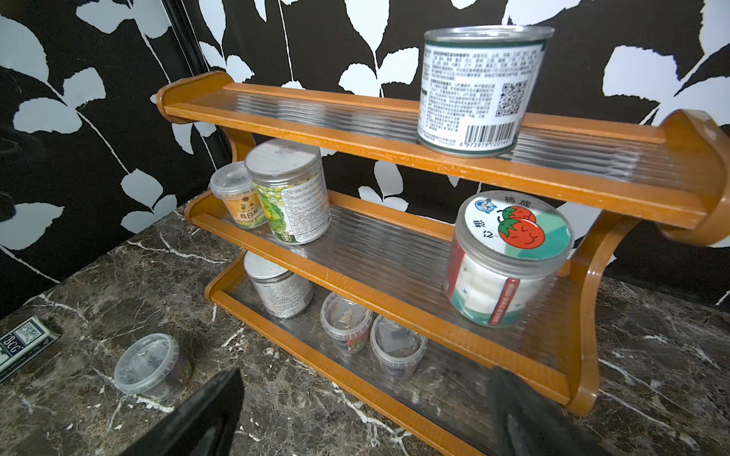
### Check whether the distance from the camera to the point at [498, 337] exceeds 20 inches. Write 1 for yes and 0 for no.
0

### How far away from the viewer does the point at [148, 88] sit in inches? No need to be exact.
Roughly 24 inches from the viewpoint.

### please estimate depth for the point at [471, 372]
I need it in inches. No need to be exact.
Approximately 14 inches.

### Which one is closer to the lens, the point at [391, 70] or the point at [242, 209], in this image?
It's the point at [242, 209].

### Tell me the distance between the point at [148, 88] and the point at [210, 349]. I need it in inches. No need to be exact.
Best guess: 24 inches.

